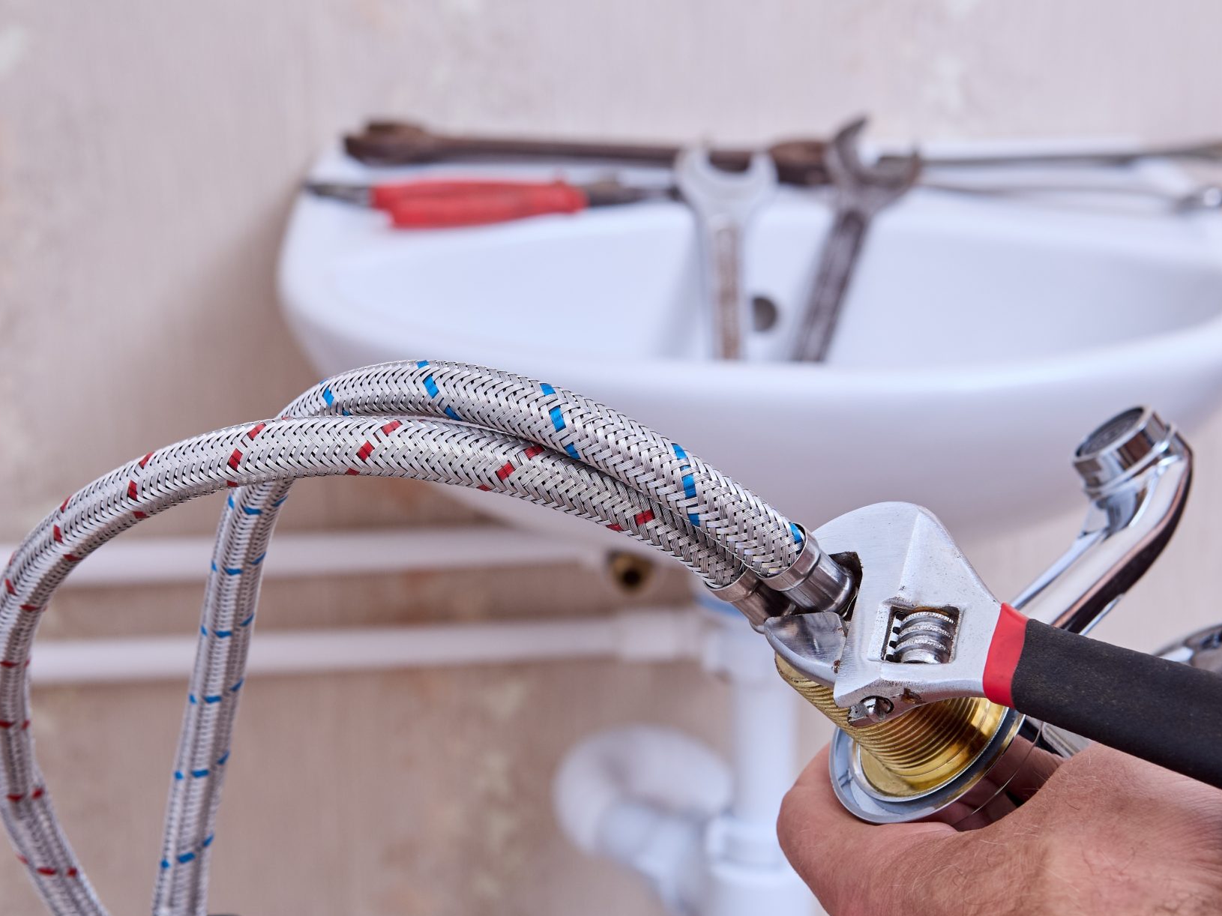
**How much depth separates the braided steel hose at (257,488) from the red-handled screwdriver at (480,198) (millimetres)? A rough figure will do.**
307 millimeters.

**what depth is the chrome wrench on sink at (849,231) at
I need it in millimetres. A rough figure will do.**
671 millimeters.

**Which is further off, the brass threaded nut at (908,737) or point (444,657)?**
Point (444,657).

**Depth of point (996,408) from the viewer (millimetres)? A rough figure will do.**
472 millimeters.

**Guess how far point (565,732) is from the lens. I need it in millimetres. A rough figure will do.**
827 millimeters.

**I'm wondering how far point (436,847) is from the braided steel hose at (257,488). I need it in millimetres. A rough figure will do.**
535 millimeters.

